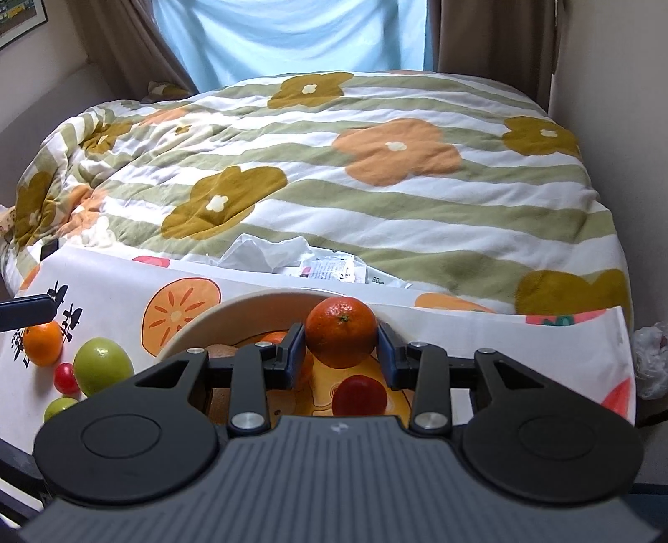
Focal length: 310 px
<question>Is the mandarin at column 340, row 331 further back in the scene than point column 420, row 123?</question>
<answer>no</answer>
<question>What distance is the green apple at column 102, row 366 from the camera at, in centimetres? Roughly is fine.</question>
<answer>17 cm</answer>
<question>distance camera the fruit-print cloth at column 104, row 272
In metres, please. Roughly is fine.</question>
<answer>0.29 m</answer>
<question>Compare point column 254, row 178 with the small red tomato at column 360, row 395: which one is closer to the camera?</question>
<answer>the small red tomato at column 360, row 395</answer>
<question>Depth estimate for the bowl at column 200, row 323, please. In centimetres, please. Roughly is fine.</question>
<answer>20 cm</answer>
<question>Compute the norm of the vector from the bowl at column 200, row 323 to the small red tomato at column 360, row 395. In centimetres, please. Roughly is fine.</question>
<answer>12 cm</answer>
